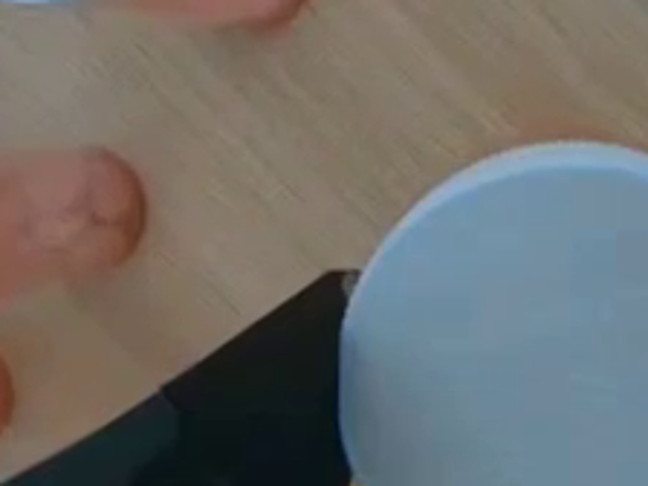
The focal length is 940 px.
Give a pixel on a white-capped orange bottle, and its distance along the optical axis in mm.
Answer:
(571, 423), 86 mm

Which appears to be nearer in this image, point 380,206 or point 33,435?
point 380,206

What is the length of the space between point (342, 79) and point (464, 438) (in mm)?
90

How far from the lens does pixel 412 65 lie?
0.161 metres

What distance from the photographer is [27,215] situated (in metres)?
0.155

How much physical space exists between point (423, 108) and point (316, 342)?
85 millimetres

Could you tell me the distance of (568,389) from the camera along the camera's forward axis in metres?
0.085

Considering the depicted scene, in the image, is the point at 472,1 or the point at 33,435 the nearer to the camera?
the point at 472,1

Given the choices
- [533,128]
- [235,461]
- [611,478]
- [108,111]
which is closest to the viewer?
[235,461]

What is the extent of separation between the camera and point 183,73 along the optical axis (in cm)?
17.6

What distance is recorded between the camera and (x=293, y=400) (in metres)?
0.076

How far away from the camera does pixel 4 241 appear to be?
14.7 centimetres

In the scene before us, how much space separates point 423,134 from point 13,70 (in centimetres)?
8.2

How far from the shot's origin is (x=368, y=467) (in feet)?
0.300

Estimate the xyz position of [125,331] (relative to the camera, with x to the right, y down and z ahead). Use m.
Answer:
(-0.036, 0.016, 0.188)

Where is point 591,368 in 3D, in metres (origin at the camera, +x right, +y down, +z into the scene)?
(0.024, 0.011, 0.085)

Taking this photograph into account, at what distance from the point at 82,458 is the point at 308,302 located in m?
0.032

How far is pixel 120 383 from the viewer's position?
0.190 m
